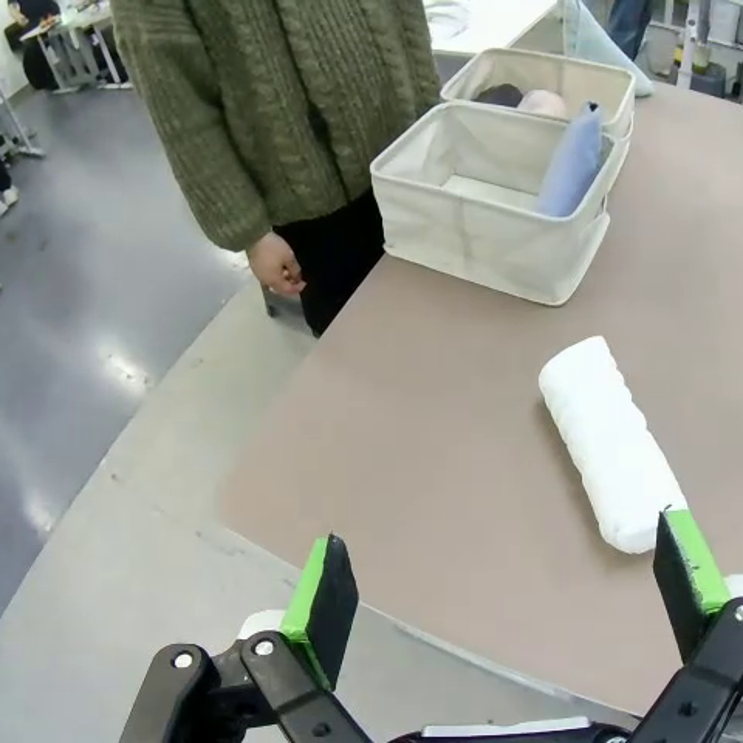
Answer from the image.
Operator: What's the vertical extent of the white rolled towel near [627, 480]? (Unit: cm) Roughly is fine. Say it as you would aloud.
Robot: Eight centimetres.
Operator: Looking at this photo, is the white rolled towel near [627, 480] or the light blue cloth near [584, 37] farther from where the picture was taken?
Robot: The light blue cloth.
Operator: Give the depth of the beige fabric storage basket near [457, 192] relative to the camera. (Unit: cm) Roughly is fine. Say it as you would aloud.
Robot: Sixty-four centimetres.
